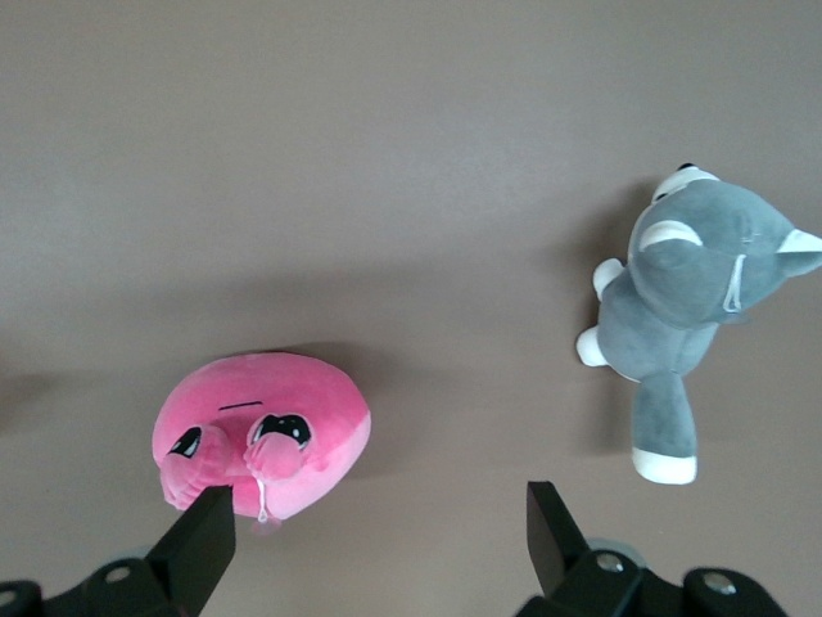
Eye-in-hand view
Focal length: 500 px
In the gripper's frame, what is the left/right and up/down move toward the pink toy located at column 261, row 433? 9.6 centimeters to the left; 5.0 centimeters down.
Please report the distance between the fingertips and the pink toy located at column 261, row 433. ~21.6 centimeters.
